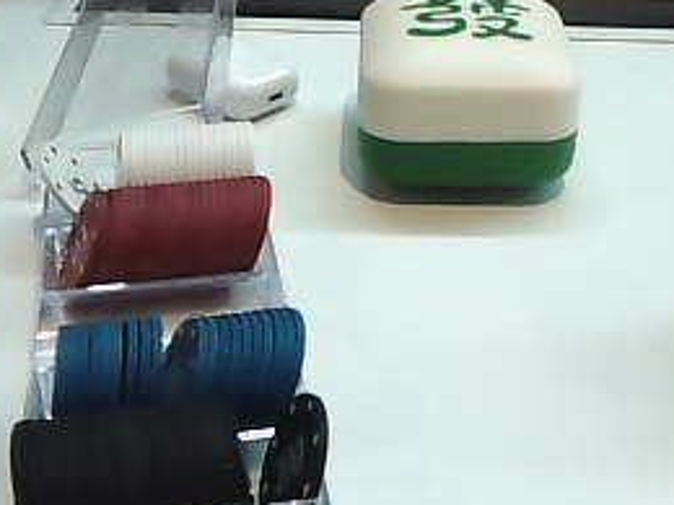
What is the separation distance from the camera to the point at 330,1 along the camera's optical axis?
0.662 m

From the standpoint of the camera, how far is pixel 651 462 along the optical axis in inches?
13.28

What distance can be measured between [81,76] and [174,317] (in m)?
0.211

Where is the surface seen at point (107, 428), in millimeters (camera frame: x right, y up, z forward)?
(-56, -43, 296)

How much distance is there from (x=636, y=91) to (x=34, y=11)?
32.1 centimetres

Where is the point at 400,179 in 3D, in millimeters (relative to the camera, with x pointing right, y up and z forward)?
(25, 28, 456)

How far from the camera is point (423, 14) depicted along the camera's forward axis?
47.0 cm

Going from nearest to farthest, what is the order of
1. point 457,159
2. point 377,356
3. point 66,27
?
point 377,356 → point 457,159 → point 66,27

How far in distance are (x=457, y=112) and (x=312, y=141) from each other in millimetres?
94

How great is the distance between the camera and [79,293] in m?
0.391

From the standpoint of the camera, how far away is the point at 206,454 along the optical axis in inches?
11.47

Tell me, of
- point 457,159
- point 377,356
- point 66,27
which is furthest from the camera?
point 66,27

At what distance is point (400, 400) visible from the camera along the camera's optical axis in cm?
36.3

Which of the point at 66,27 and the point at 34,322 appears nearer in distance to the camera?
the point at 34,322

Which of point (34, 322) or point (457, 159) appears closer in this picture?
point (34, 322)

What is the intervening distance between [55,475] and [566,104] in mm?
240

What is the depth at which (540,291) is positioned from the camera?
0.411 meters

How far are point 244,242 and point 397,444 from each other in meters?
0.089

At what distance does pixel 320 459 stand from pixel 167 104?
27.3 centimetres

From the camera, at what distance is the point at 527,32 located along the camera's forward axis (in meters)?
0.455

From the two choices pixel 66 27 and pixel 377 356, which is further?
pixel 66 27

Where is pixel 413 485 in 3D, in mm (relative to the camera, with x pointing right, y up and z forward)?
(22, -65, 333)

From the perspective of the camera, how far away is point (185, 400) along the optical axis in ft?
1.031
